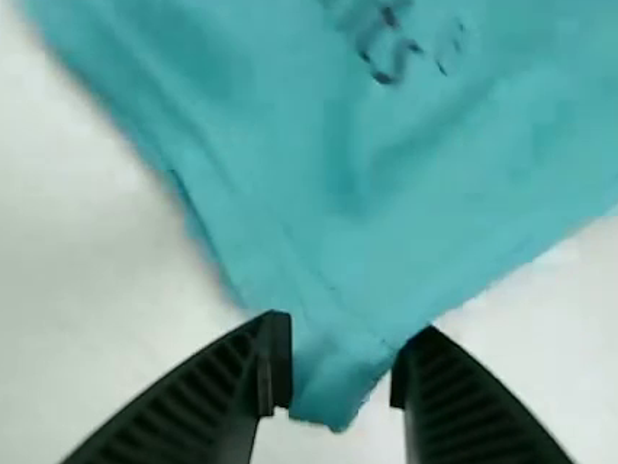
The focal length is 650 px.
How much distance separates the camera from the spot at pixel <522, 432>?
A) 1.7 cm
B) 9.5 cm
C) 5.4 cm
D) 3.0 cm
B
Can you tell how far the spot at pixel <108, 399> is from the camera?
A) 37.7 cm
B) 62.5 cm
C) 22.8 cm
C
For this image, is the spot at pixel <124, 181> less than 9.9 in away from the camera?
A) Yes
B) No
A
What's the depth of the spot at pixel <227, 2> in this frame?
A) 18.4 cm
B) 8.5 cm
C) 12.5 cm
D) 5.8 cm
A
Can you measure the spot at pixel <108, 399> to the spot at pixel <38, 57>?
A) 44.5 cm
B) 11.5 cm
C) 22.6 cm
B
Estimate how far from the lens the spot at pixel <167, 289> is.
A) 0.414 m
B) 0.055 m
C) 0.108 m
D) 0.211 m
D
